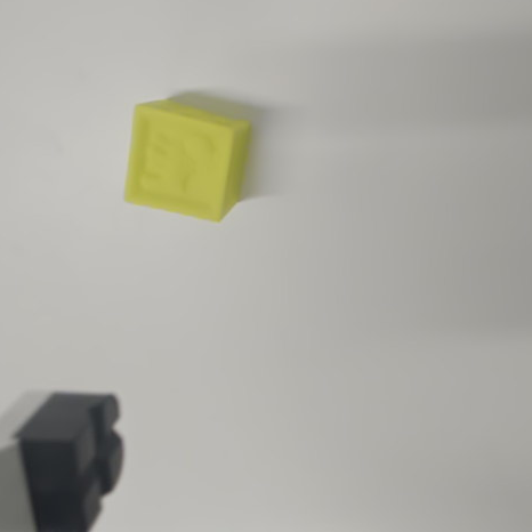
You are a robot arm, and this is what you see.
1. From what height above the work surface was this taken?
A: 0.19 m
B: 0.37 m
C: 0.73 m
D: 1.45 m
B: 0.37 m
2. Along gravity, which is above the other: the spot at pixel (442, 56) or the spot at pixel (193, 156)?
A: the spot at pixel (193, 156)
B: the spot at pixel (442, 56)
A: the spot at pixel (193, 156)
